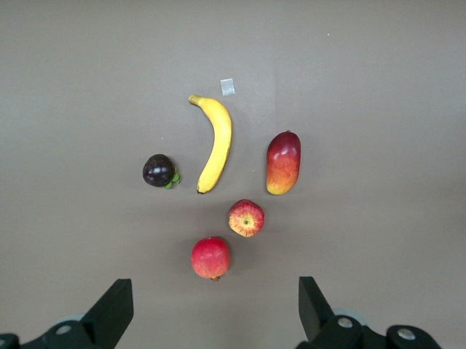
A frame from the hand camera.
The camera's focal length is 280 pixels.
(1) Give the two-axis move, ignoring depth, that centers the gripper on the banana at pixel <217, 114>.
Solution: 2.3 cm to the left, then 14.7 cm up.
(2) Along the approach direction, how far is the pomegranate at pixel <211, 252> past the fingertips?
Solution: 36.6 cm.
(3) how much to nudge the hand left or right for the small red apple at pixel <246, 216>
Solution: 3.0 cm to the right.
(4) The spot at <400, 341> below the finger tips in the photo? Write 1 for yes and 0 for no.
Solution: 1.
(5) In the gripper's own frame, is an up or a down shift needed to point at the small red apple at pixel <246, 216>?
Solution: Down.
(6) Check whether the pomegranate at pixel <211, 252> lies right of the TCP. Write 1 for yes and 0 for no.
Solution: 0
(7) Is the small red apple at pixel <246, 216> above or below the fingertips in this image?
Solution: Above.
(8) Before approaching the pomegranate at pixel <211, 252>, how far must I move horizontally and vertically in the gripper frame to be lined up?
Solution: 3.6 cm to the left, then 11.4 cm down.
